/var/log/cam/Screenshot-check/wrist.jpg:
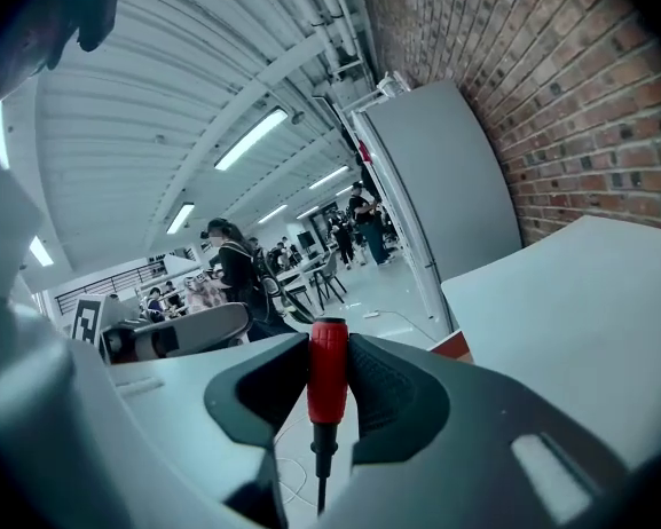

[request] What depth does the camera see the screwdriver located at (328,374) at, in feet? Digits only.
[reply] 0.3
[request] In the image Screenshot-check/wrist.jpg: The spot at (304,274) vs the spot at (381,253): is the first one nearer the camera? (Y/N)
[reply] Y
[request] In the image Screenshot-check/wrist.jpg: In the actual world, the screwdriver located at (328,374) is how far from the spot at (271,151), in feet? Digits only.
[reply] 11.6
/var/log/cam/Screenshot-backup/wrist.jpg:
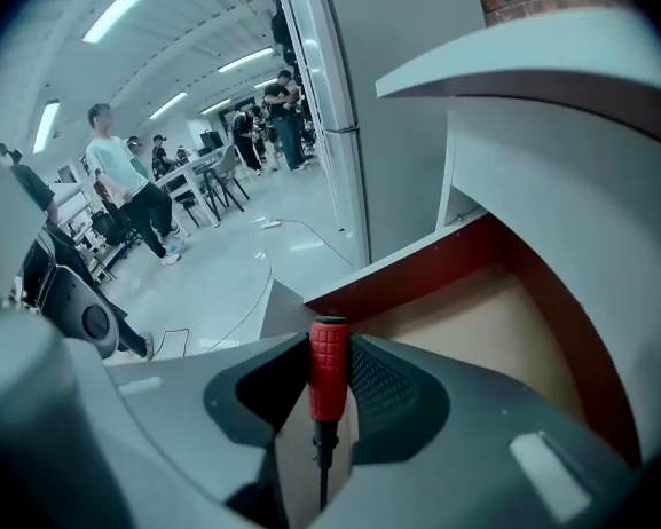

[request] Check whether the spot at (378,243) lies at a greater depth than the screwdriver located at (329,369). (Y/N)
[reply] Y
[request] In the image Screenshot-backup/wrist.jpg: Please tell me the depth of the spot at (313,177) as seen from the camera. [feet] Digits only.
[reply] 7.4
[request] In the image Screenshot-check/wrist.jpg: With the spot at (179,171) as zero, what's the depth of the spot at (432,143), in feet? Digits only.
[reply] -4.1
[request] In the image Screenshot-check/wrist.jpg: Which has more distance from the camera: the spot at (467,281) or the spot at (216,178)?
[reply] spot at (216,178)
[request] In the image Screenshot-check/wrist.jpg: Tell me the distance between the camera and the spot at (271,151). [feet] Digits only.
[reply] 8.9
